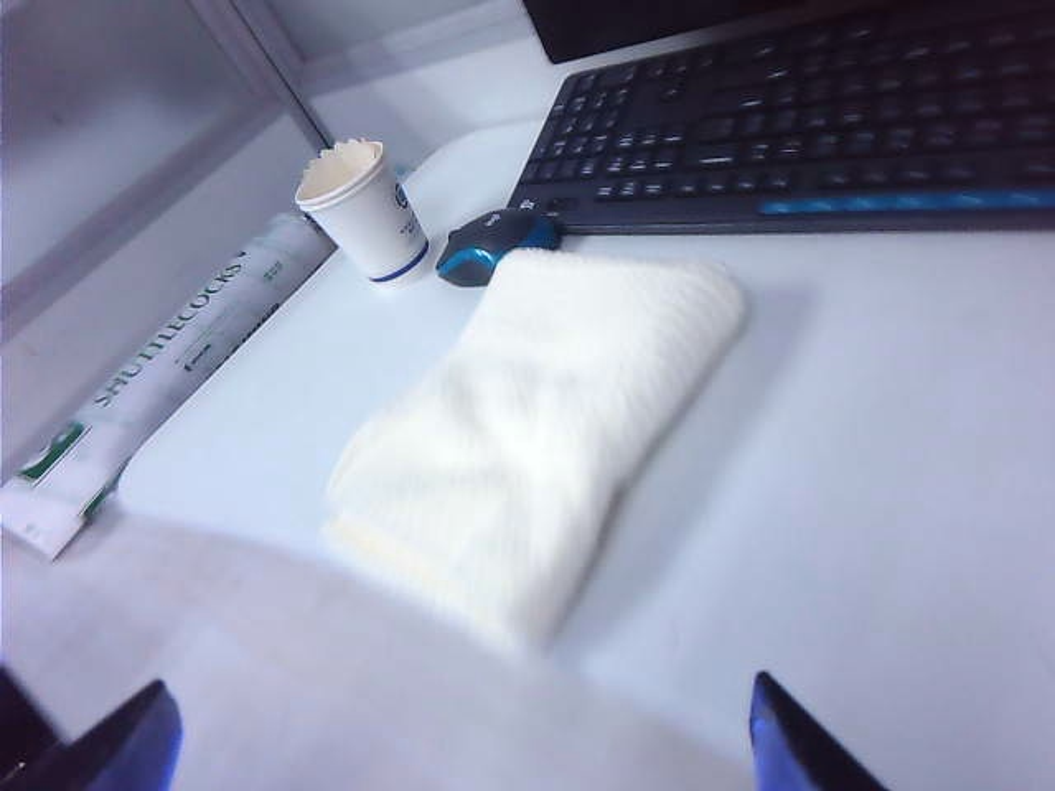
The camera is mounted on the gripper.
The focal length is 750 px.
Query: Let me know the depth of the cloth. (in centimetres) Number only.
Result: 33
Query: the cloth, width
(in centimetres) Number only.
Result: 19
